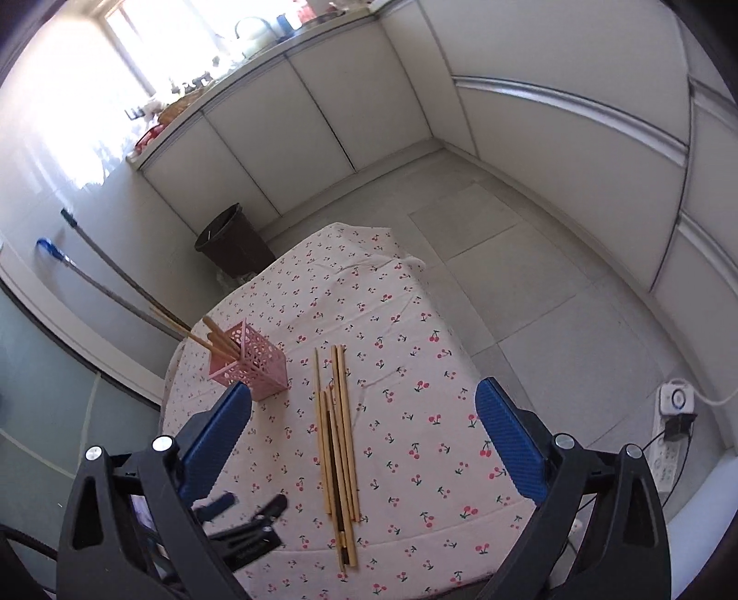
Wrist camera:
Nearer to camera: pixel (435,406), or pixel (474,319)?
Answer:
pixel (435,406)
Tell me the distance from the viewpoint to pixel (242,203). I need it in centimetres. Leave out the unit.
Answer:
116.0
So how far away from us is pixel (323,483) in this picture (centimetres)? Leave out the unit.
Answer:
28.4
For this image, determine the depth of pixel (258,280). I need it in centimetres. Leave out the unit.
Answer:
61.8
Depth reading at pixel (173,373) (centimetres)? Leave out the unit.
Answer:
61.4
